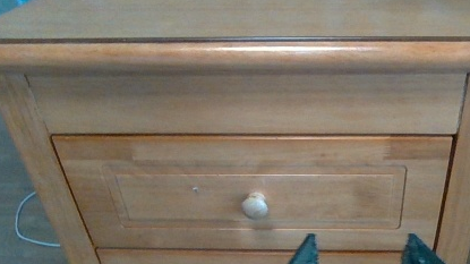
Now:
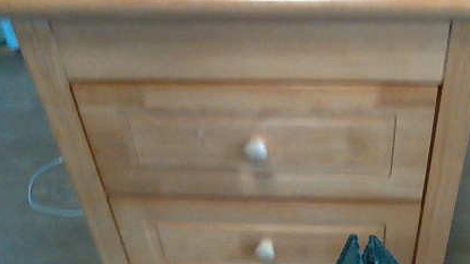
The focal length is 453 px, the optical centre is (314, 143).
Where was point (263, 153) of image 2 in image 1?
[263, 207]
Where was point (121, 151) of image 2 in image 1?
[109, 204]
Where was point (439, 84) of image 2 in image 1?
[454, 135]
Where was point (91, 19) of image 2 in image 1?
[71, 72]
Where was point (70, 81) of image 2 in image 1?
[51, 133]
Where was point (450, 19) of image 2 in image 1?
[467, 70]
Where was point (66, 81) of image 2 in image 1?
[46, 133]
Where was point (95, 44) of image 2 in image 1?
[77, 97]
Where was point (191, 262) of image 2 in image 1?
out of view
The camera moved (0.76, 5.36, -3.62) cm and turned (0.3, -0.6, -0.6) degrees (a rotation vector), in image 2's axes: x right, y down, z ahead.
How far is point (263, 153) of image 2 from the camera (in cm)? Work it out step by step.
Same point in image 1: (263, 207)
Lens distortion: small
Without the rotation = (263, 207) rotated by (-0.3, 0.6, 0.6) degrees = (267, 209)
Parallax in y = 209 - 153 = 56 px
Pixels from centre = 209 - 143 = 66 px
Depth = (focal length × move down - pixels from centre × move ahead) / parallax = (453 × 5.36 - 66 × (-3.62)) / 56 = (2428.08 - (-238.92)) / 56 = 2667 / 56 = 47.6 cm
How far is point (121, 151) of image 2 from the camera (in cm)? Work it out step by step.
Same point in image 1: (109, 204)
Lens distortion: small
Without the rotation = (109, 204) rotated by (-0.3, 0.6, 0.6) degrees = (114, 204)
Parallax in y = 204 - 151 = 53 px
Pixels from centre = 204 - 143 = 61 px
Depth = (focal length × move down - pixels from centre × move ahead) / parallax = (453 × 5.36 - 61 × (-3.62)) / 53 = (2428.08 - (-220.82)) / 53 = 2648.9 / 53 = 50.0 cm
